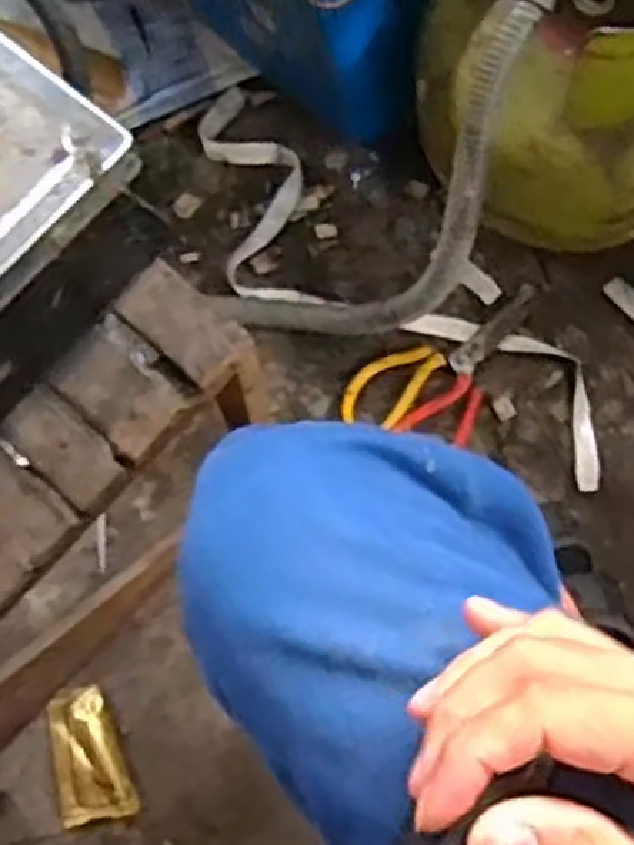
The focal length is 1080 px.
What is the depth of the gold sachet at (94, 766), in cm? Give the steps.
Edges: (77, 687), (103, 823)
Actual size ≈ 10.3 cm
Apparent size = √((103 - 77)² + (823 - 687)²) = 138 px
Distance from the camera = focal length · actual size / apparent size = 1080 · 10.3 / 138 = 80.6 cm
